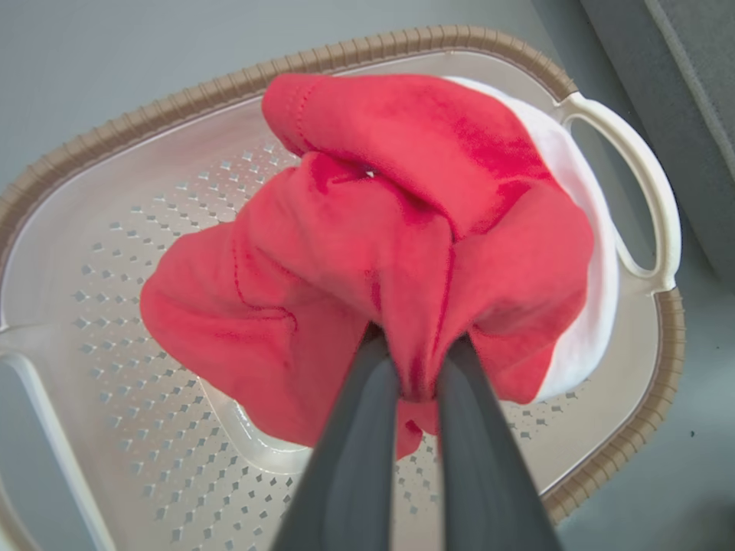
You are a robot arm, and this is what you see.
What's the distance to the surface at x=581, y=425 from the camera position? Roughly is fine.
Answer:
20 cm.
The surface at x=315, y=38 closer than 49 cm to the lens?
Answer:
Yes.
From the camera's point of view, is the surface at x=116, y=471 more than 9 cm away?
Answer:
Yes.
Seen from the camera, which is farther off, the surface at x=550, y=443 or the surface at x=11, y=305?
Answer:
The surface at x=550, y=443.
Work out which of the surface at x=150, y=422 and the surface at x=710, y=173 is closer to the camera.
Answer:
The surface at x=150, y=422.
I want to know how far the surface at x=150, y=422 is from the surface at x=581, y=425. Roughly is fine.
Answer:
23 cm.
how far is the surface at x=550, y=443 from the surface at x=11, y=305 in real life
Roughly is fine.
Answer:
26 cm.
